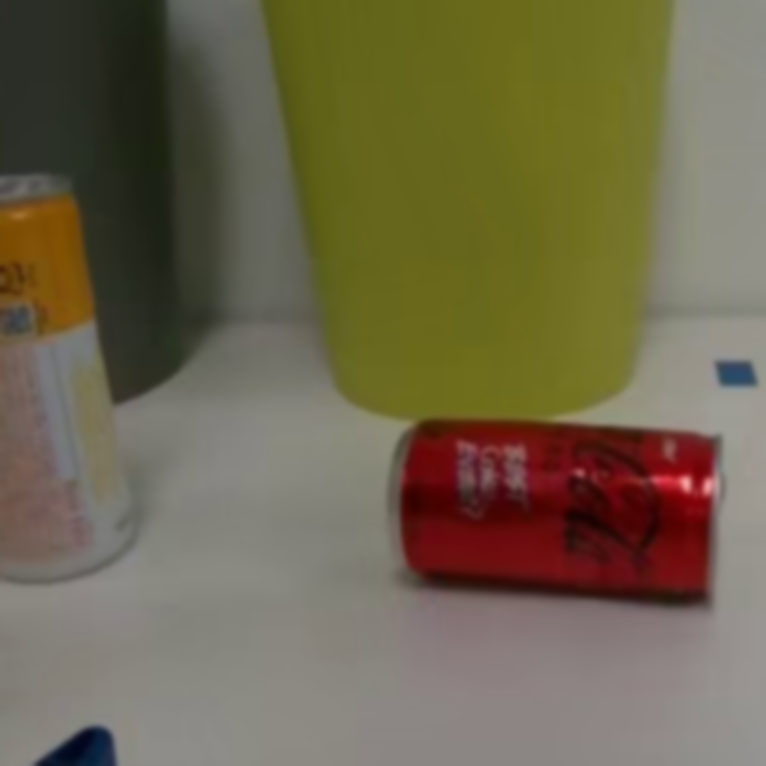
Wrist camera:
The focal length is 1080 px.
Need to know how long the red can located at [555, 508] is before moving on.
around 3.9 inches
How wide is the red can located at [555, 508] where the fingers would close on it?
around 2.2 inches
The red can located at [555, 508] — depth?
around 13.2 inches
